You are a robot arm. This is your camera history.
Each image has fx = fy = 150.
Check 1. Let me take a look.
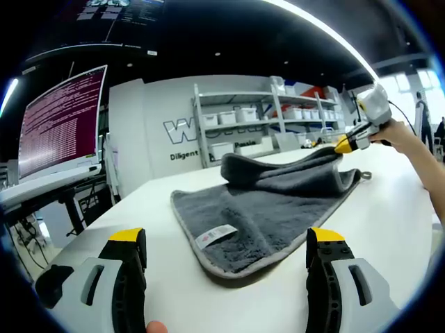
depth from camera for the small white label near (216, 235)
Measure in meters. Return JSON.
{"answer_m": 0.17}

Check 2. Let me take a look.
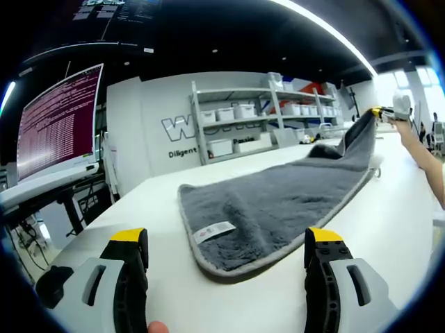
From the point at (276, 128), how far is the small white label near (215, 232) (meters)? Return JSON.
{"answer_m": 3.48}

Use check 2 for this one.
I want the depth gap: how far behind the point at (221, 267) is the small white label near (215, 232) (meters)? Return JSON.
{"answer_m": 0.06}

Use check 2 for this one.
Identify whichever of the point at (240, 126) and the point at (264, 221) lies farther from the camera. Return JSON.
{"answer": "point at (240, 126)"}

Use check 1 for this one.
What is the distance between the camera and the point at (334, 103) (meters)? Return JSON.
{"answer_m": 3.44}

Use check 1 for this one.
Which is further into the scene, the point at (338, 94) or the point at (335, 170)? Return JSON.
{"answer": "point at (338, 94)"}

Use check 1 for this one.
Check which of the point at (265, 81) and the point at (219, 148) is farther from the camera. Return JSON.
{"answer": "point at (265, 81)"}

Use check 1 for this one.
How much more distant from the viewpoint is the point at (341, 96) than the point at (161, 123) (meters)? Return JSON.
{"answer_m": 1.22}

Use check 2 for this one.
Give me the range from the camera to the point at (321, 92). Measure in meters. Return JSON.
{"answer_m": 3.93}

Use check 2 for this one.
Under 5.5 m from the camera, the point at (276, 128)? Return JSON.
{"answer": true}

